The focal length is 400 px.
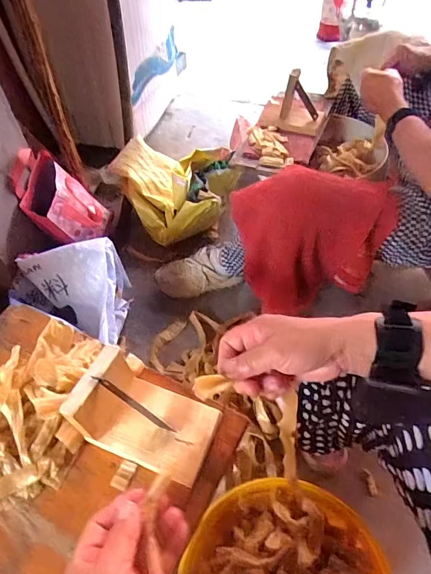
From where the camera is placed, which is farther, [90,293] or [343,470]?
[90,293]

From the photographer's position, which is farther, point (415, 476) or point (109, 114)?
point (109, 114)

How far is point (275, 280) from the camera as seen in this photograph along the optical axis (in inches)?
33.96

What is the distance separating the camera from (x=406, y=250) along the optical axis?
80.6cm

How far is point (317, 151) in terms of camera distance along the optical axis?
3.344 feet

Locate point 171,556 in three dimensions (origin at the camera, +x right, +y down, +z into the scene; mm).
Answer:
(-35, 216, 322)

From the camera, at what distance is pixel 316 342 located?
0.343m

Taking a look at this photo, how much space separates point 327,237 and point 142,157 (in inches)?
25.10

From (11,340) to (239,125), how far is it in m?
1.103

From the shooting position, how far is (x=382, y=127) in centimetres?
84.5

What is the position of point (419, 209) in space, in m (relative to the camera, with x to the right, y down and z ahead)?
(0.398, -0.152, 0.785)

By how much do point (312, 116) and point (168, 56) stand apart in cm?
82.4

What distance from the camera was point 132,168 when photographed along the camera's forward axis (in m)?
1.133

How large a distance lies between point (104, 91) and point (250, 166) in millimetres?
624

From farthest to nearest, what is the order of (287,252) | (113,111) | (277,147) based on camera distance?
(113,111) → (277,147) → (287,252)

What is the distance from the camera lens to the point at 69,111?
52.05 inches

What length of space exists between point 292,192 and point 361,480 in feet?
1.817

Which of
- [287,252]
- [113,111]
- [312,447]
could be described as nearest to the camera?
[312,447]

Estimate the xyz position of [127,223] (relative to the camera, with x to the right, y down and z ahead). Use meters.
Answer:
(-0.305, -0.219, 1.390)

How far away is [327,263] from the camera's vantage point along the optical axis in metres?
0.819

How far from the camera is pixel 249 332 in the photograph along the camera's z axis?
379mm

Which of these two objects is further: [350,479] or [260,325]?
[350,479]

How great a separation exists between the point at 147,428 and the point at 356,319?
0.742 ft
